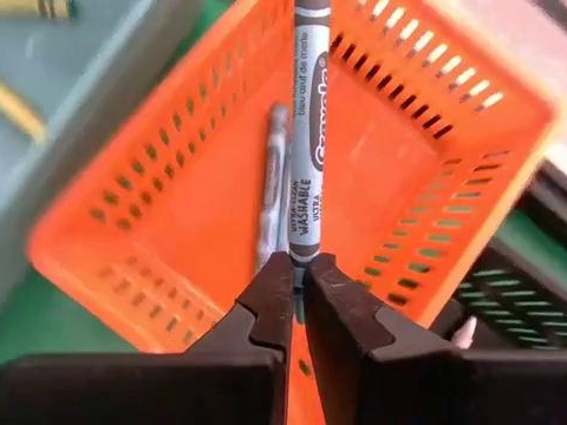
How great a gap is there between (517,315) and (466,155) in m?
0.071

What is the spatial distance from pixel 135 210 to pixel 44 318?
61 millimetres

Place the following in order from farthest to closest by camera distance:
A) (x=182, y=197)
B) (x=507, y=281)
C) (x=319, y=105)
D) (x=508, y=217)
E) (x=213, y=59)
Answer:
1. (x=508, y=217)
2. (x=182, y=197)
3. (x=507, y=281)
4. (x=213, y=59)
5. (x=319, y=105)

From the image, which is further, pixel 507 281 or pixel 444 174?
pixel 444 174

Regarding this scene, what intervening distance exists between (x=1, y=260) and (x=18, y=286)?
55 mm

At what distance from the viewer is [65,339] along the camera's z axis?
0.159 m

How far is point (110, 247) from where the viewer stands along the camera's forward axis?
0.142 m

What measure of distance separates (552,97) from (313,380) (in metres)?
0.133

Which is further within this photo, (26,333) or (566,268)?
(566,268)

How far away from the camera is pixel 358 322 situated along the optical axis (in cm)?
6.9

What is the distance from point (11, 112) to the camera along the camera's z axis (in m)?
0.154

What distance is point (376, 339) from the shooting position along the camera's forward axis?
0.063m

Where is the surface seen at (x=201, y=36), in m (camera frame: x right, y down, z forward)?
(-0.038, -0.082, 0.175)

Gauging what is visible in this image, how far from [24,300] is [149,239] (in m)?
0.058

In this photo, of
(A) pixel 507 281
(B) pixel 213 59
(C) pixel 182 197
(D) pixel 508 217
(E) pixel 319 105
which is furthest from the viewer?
(D) pixel 508 217

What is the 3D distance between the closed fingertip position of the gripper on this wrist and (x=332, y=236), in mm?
68

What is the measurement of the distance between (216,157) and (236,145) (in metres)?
0.011

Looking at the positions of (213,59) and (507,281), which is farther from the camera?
(507,281)

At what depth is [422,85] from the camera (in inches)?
6.48

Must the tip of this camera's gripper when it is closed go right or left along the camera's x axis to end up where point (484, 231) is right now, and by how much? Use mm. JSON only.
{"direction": "right", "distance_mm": 60}

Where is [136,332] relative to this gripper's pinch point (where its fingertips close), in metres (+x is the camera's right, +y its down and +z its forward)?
(-0.049, 0.017, 0.000)

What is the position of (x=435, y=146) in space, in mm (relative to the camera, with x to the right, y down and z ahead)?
(71, -31, 182)

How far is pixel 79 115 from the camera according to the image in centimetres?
9.9

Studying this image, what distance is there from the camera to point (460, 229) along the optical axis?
0.139m

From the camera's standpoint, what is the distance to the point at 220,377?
34 millimetres

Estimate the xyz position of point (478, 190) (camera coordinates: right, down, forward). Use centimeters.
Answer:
(7.2, -0.8, 14.5)

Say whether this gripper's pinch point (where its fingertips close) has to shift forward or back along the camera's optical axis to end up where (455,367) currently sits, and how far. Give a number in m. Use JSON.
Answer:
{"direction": "back", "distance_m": 0.072}
